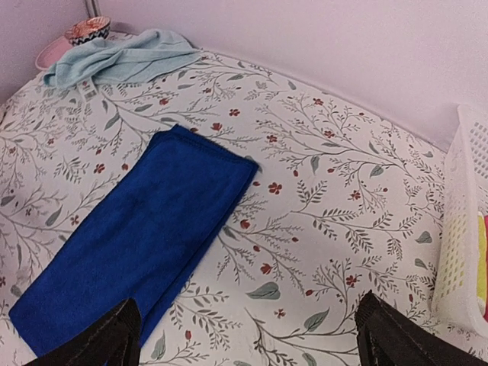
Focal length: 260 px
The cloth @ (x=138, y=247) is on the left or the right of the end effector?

Pretty sure it's left.

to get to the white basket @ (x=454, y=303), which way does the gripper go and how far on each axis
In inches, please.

To get to the white basket: 8 inches to the right, 4 inches down and 2 inches forward.

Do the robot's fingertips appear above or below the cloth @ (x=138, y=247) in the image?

The robot's fingertips appear below the cloth @ (x=138, y=247) in the image.

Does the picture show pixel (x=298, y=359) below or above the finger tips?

Pixel (x=298, y=359) appears below the finger tips in the picture.

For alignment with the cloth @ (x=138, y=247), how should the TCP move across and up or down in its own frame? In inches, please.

To line the gripper up with the cloth @ (x=138, y=247) in its own frame, it should move 4 inches to the left and 3 inches down.

